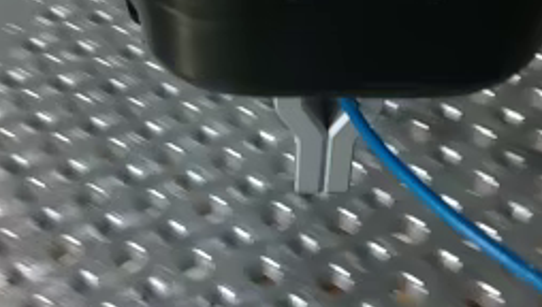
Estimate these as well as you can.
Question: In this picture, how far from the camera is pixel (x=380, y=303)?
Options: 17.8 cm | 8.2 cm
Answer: 17.8 cm

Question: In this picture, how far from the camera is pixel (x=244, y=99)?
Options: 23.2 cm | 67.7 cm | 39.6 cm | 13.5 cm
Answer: 23.2 cm

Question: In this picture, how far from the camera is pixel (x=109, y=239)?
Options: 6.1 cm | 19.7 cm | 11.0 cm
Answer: 19.7 cm

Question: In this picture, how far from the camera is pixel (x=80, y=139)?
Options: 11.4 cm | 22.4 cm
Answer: 22.4 cm

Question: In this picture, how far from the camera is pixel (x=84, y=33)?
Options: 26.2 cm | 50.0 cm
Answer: 26.2 cm

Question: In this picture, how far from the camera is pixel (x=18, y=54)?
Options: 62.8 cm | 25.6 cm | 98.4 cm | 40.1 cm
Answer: 25.6 cm

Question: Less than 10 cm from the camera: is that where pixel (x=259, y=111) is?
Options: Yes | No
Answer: No

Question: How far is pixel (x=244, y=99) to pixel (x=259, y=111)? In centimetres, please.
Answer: 0.9 cm

